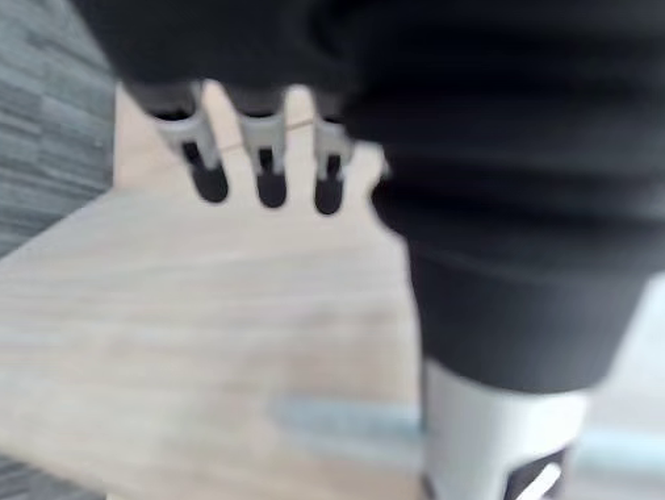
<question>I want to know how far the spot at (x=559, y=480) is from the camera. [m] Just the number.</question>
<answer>0.079</answer>
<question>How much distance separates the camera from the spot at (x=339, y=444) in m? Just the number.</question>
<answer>0.110</answer>
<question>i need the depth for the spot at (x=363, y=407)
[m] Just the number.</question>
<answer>0.116</answer>
